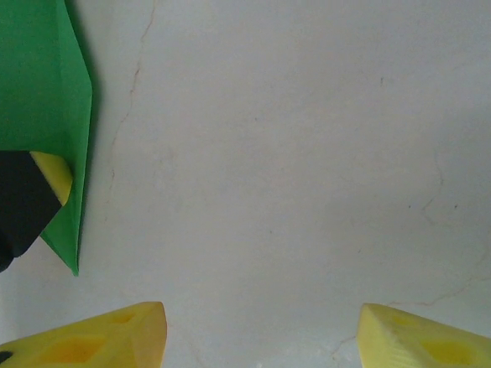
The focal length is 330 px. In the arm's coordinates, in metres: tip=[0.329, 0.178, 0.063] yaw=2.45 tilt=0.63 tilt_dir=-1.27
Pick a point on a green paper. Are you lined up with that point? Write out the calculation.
Green paper: at (39, 79)
Going straight down, the gripper lands at: (325, 268)
Offset right in the image ≈ -0.190 m
Offset up in the image ≈ 0.095 m
Image right, in the arm's axes = (cos(yaw), sin(yaw)) = (cos(2.45), sin(2.45)) = (-0.770, 0.638)
Image up, in the arm's axes = (-sin(yaw), cos(yaw)) = (-0.638, -0.770)
Move = offset right · image right + offset up · image up = -0.190 · (-0.770, 0.638) + 0.095 · (-0.638, -0.770) = (0.086, -0.194) m
Goal = tip + move = (0.329, 0.178) + (0.086, -0.194) = (0.415, -0.016) m
Length of the move = √(0.086² + (-0.194)²) = 0.212 m
Lined up (within 0.02 m)? 0.212 ≥ 0.02, so no
